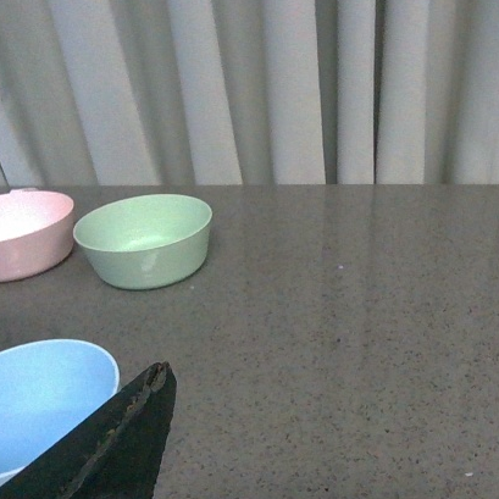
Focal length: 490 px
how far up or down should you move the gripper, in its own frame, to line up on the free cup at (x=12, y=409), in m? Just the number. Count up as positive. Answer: -0.109
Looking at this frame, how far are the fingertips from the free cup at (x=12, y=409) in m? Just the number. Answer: 0.211
